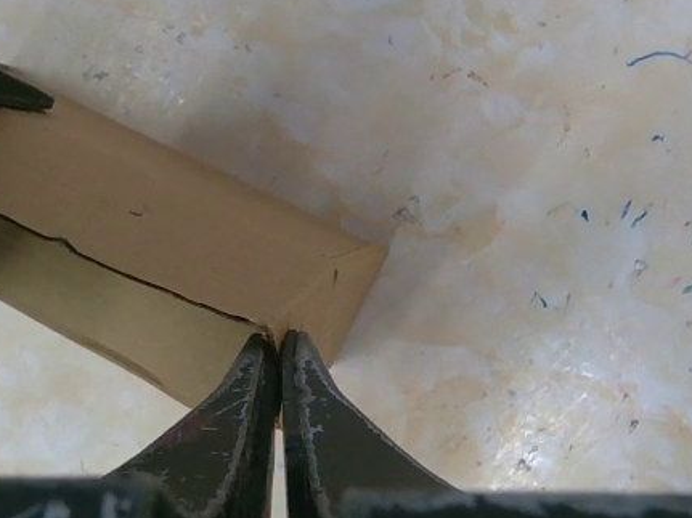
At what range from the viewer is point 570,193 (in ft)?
0.830

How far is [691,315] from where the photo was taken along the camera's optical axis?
0.249 m

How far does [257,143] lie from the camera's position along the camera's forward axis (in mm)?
271

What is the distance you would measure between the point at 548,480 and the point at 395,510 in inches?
9.81

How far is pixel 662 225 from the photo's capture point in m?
0.249

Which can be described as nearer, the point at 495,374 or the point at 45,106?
the point at 45,106

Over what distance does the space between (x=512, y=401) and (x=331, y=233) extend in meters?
0.093

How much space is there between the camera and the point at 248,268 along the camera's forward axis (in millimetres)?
167

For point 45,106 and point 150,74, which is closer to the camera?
point 45,106

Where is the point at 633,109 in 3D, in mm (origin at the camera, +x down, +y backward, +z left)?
(-52, -247, -100)

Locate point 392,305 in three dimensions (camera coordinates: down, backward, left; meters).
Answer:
(0.018, -0.267, -0.017)

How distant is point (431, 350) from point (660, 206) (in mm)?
95

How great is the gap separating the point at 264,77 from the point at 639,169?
0.464ft

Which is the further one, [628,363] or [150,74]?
[150,74]

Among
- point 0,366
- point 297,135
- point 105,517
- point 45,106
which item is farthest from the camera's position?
point 0,366

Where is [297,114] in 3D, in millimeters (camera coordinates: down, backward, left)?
(-56, -268, 19)

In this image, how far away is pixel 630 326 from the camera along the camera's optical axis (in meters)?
0.253

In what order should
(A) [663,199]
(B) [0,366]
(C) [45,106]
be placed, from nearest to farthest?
1. (C) [45,106]
2. (A) [663,199]
3. (B) [0,366]

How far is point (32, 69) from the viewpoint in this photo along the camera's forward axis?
0.286 m

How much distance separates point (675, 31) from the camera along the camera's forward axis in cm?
24.3

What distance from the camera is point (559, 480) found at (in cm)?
26.1

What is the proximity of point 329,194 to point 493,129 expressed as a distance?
6.5 cm
